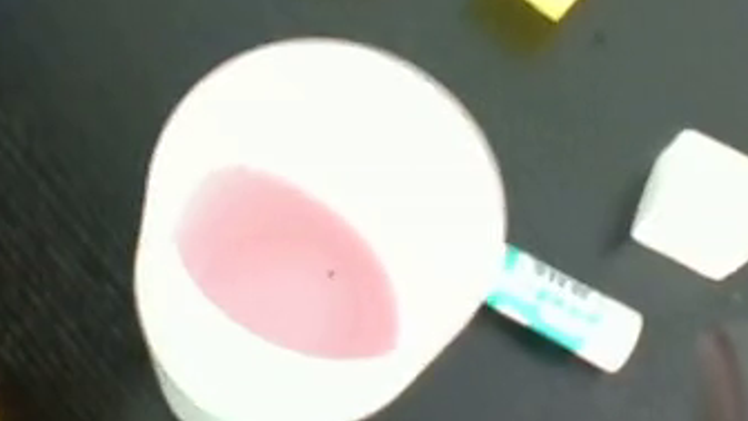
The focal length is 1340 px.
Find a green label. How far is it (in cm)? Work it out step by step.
Pixel: (562, 308)
Edge pixels: (548, 340), (579, 281)
Apparent span = sqrt((579 - 548)^2 + (340 - 281)^2) = 67 px
Physical span: about 2.2 cm
Depth = focal length * physical span / apparent span = 1340 * 2.2 / 67 = 44.0 cm
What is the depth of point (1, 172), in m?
0.407
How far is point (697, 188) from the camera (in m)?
0.456
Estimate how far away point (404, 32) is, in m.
0.471
